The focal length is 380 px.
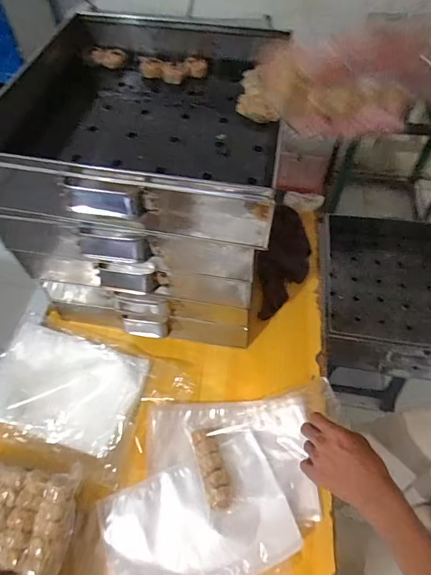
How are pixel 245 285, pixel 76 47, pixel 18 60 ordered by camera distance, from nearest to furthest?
pixel 245 285, pixel 76 47, pixel 18 60

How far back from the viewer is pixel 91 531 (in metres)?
0.615

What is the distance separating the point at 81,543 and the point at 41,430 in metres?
0.182

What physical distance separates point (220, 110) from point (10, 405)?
614 mm

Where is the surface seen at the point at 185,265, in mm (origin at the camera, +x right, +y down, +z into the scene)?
(-45, -34, 554)

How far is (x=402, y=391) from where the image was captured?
4.378 feet

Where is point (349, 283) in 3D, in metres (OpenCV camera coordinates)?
(0.383, -0.015, 1.094)

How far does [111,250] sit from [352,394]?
1177 millimetres

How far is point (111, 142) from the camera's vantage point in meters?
0.539

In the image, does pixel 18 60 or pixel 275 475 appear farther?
pixel 18 60

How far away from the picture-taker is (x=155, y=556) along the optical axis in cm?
58.6

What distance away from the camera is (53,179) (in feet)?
1.438

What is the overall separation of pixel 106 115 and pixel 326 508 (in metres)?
0.707

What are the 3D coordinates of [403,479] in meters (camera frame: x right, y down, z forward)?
(0.325, 0.329, 0.694)

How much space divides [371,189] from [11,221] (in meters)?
1.980

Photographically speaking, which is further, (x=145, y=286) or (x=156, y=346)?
(x=156, y=346)

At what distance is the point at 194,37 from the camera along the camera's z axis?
62.9cm

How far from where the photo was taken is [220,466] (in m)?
0.625

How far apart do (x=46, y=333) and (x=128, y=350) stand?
0.563 feet

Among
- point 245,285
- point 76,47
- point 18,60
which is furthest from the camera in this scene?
point 18,60

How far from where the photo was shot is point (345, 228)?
46.31 inches

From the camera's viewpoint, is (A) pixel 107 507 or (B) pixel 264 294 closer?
(A) pixel 107 507

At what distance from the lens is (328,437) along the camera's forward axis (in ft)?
1.762
